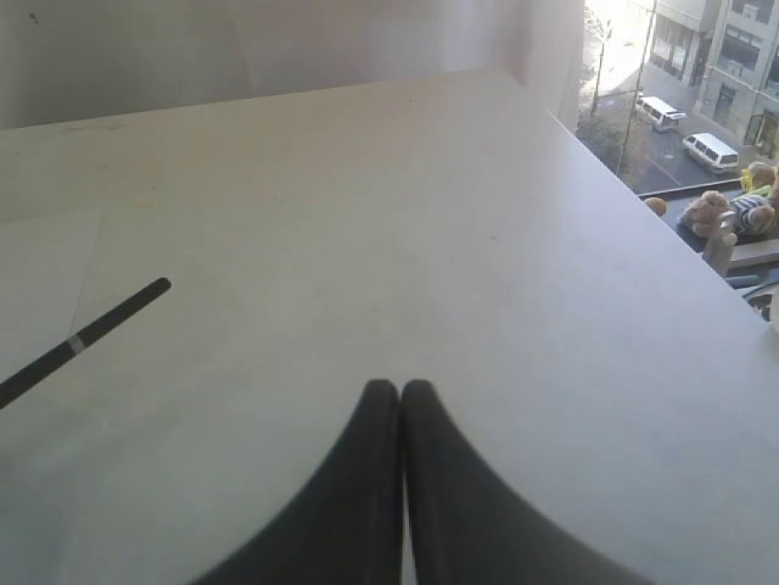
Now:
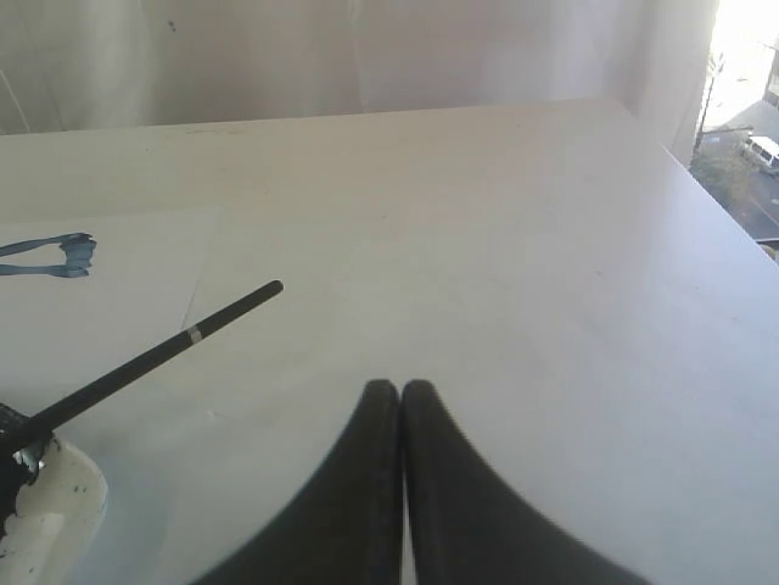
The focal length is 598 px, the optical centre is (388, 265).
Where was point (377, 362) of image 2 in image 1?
[281, 352]
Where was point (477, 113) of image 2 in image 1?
[370, 92]
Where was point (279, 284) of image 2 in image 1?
[166, 282]
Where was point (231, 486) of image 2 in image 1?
[128, 497]
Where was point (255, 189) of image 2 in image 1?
[140, 184]
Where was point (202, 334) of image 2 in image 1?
[85, 343]
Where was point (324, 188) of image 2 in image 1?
[215, 178]
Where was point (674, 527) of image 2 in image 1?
[571, 472]
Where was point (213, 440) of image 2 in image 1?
[106, 452]
